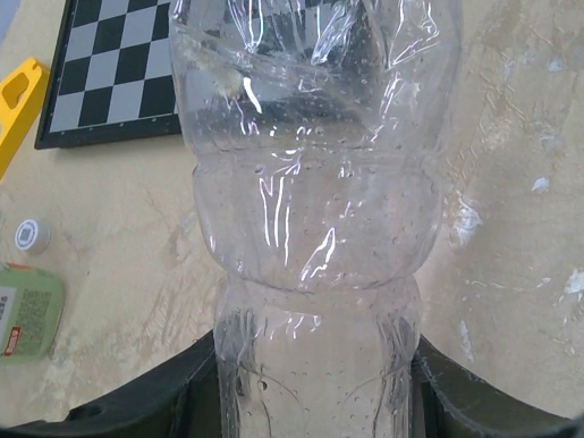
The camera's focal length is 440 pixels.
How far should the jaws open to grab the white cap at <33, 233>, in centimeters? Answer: 3.2
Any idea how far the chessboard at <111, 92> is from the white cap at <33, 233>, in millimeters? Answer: 145
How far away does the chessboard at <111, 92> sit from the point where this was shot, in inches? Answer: 14.9
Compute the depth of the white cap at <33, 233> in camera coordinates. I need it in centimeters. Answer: 39.3
